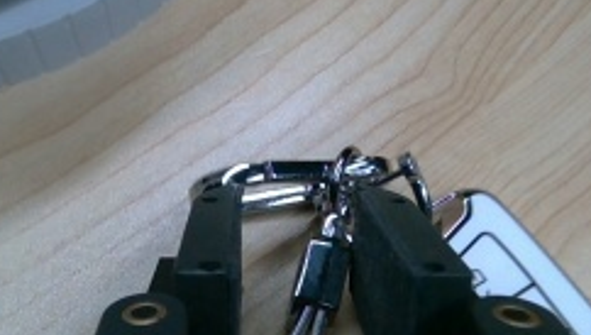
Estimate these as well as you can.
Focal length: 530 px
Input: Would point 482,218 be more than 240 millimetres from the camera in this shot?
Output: No
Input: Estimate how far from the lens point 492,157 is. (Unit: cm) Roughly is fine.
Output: Around 17 centimetres
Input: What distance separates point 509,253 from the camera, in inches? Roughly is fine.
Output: Around 5 inches
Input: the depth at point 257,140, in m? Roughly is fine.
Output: Around 0.16 metres
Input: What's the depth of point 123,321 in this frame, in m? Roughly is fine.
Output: Around 0.07 metres
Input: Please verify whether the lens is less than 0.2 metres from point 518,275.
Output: Yes
